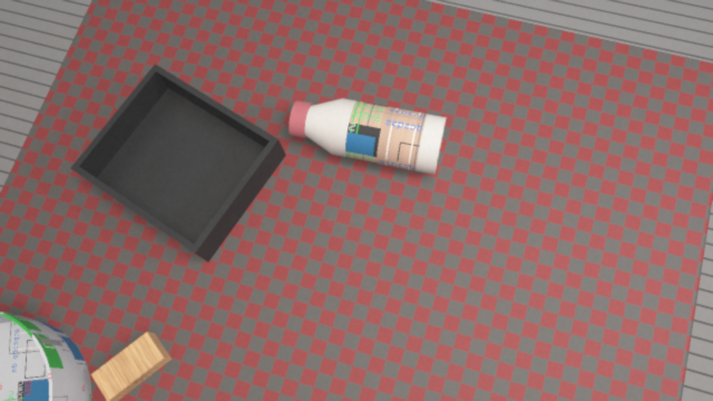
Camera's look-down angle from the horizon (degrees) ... 73
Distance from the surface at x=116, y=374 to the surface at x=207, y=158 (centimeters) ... 18.8
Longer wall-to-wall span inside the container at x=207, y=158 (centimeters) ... 12.1
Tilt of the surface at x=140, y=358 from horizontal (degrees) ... 0
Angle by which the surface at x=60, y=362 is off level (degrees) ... 89
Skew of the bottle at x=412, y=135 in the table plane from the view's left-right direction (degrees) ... 13
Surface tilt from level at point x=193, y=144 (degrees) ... 0
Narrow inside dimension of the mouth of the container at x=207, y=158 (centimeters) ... 10.2
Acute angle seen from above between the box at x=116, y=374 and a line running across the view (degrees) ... 38
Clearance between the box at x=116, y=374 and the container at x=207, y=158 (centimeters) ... 7.0
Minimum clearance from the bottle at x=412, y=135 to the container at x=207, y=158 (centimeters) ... 1.1
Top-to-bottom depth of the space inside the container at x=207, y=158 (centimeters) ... 3.1
